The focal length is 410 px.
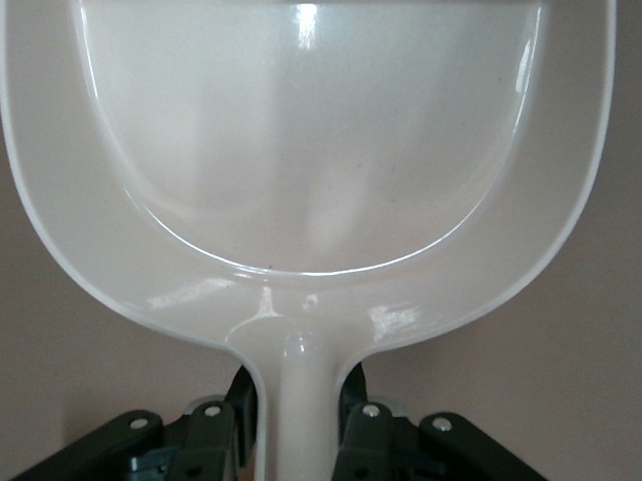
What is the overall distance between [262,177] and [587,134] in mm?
144

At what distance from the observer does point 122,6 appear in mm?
190

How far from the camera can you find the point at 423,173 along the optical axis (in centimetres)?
20.0

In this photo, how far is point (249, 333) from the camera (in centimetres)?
15.8

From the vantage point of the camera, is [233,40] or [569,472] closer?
[233,40]

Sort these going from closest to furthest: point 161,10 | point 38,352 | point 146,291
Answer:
point 146,291
point 161,10
point 38,352

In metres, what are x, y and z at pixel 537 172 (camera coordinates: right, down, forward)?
(0.095, -0.030, 0.176)

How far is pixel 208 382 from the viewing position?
0.278m

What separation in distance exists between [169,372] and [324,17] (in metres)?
0.238

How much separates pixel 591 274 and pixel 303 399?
0.231 meters

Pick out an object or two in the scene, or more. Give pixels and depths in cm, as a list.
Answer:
- beige dustpan [303, 143]: 20.1 cm

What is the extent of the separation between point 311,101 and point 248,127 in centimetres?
3.3

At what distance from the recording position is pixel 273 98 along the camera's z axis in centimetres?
19.8

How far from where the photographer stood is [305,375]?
0.464ft

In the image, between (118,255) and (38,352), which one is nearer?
(118,255)

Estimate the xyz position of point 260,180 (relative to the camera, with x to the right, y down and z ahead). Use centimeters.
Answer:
(-3.0, -3.0, 20.3)

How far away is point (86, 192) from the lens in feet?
0.574

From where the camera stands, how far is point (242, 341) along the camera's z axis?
152 millimetres
